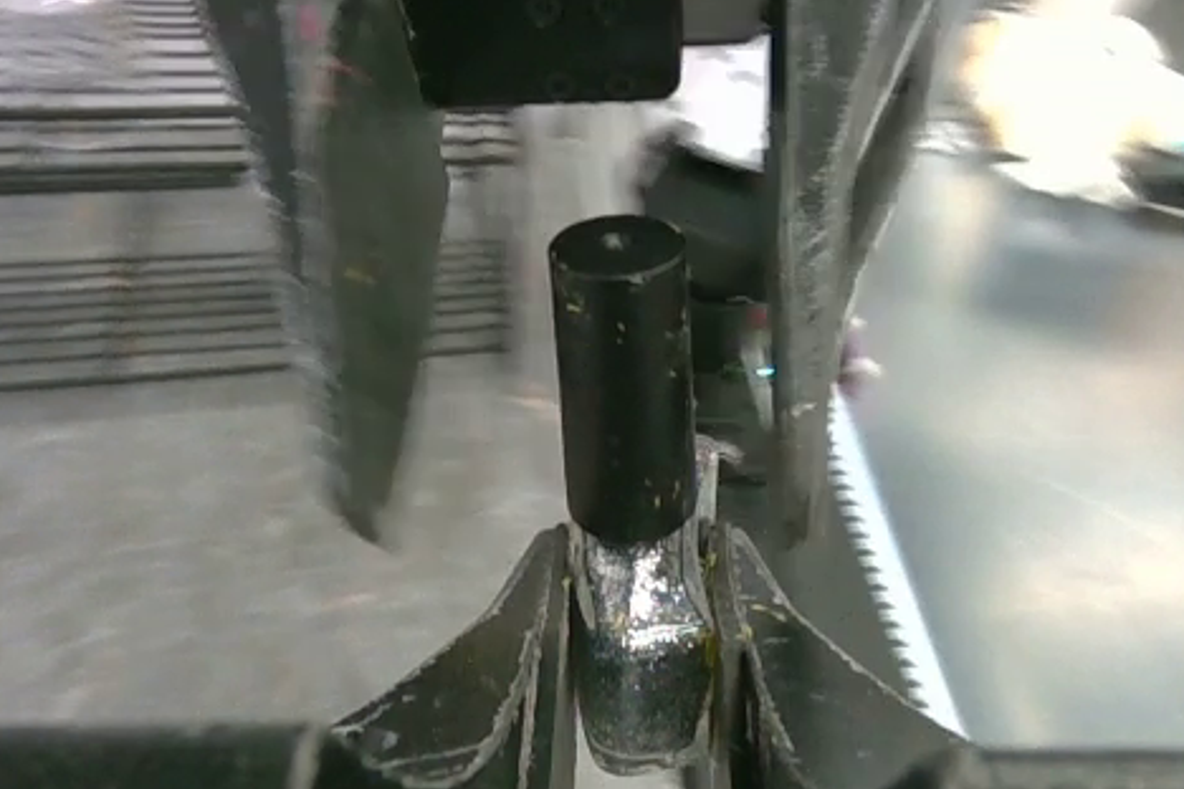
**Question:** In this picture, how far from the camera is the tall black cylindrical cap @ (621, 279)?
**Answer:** 9.6 cm.

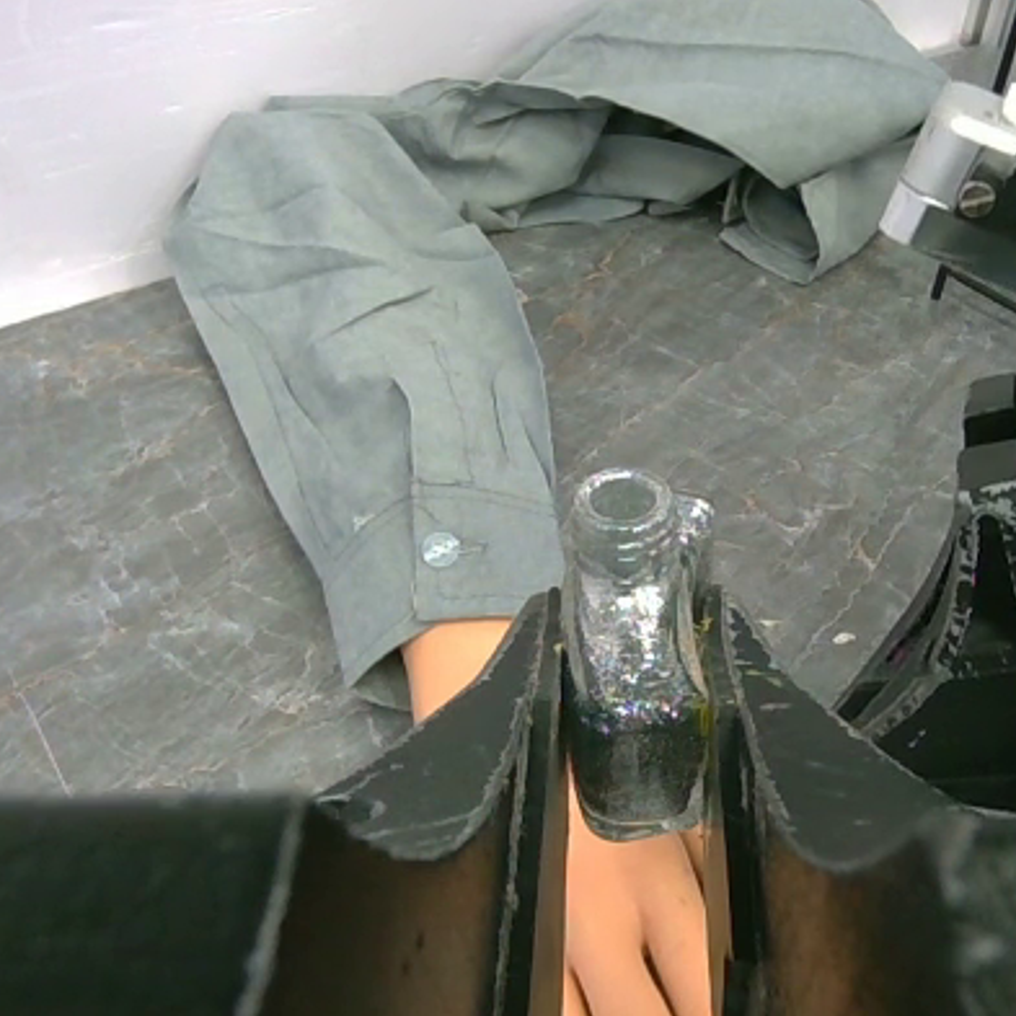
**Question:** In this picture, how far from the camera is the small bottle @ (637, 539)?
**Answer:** 11.8 cm.

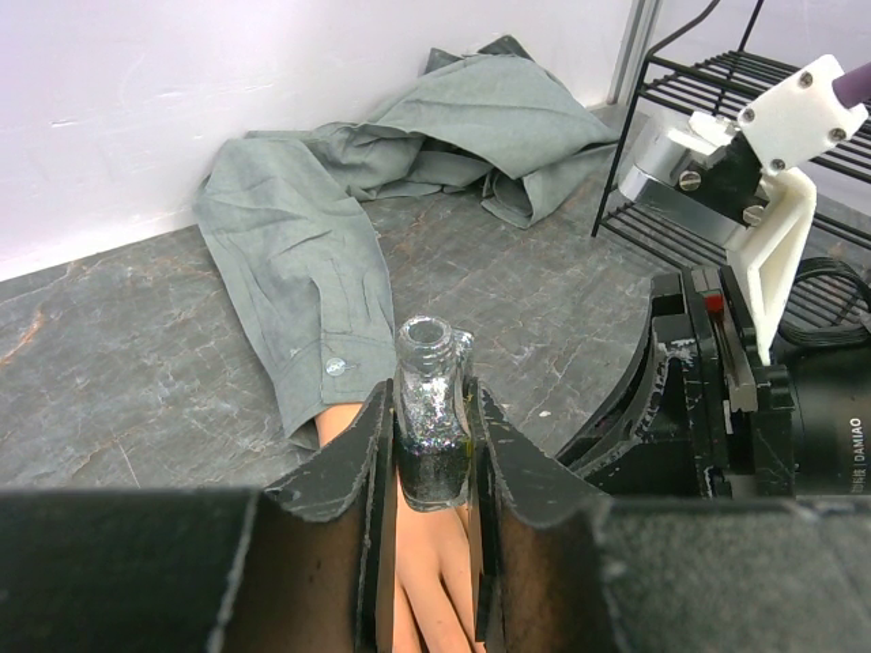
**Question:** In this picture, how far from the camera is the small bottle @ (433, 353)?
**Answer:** 11.8 cm.

